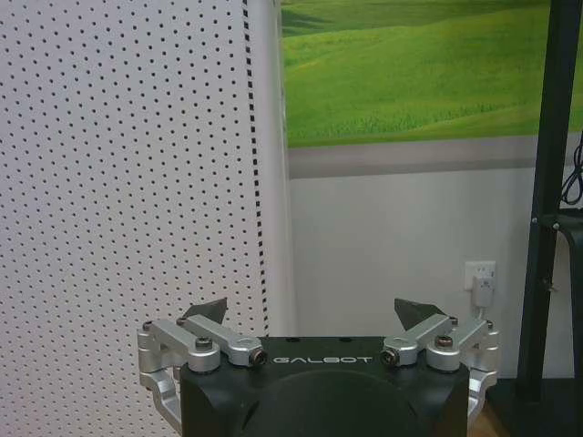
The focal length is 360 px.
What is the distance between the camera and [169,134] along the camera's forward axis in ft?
1.518

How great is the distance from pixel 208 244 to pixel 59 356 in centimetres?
29.9

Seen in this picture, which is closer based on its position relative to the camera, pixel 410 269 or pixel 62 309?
pixel 62 309

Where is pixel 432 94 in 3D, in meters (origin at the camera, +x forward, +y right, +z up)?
(0.922, 0.361, 0.338)

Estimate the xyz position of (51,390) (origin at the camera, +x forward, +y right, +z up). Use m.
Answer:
(0.555, -0.375, -0.257)

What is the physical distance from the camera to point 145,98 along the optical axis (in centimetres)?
45.5

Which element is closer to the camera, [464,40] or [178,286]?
[178,286]

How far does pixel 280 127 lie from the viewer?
524mm

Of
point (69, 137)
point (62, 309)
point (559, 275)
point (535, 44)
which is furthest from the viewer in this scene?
point (559, 275)

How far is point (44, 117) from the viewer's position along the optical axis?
0.467 metres

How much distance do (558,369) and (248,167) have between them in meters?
1.147

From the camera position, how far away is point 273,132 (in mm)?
488

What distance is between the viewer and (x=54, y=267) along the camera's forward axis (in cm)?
51.1

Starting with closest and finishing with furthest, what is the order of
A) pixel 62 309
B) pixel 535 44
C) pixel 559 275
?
pixel 62 309 → pixel 535 44 → pixel 559 275

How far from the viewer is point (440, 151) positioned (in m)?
0.951

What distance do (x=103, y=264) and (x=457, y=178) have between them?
866 millimetres

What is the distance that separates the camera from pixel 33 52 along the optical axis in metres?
0.451

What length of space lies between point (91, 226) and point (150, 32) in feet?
0.877

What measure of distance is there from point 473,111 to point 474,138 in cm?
7.0

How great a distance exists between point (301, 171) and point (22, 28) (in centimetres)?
66.2

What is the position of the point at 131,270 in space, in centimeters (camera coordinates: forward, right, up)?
(50.5, -22.7, -6.5)

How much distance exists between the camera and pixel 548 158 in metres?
0.802

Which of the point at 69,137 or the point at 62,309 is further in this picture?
the point at 62,309
